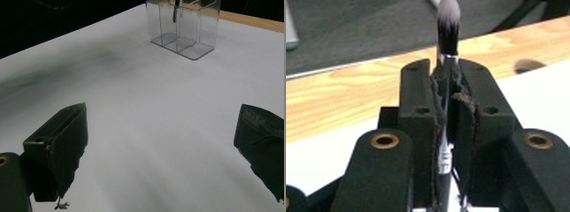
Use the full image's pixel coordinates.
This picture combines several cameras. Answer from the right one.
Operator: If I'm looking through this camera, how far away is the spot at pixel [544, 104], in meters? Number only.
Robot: 0.358
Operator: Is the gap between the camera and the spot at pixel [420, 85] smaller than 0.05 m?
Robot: no
